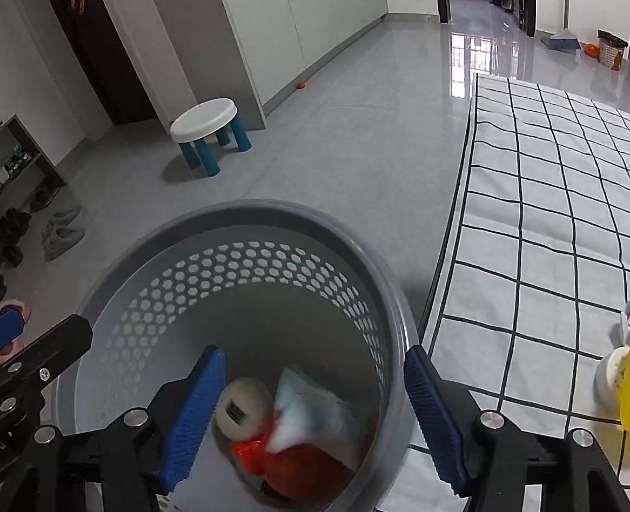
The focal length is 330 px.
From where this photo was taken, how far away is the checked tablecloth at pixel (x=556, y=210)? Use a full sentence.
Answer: The checked tablecloth at pixel (x=556, y=210) appears at a camera distance of 8.5 inches.
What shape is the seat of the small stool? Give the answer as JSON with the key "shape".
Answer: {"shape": "round"}
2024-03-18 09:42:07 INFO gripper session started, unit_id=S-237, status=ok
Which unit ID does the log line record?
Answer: The unit ID is S-237.
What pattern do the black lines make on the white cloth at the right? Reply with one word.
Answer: Grid
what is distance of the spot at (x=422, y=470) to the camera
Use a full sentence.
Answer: The distance between the lens and the spot at (x=422, y=470) is 5.3 inches.
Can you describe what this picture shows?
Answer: A gripper with blue pads is held over a grey bin with a few items inside, next to a cloth-covered surface in a room with a shiny grey floor, a small stool and some shoes.
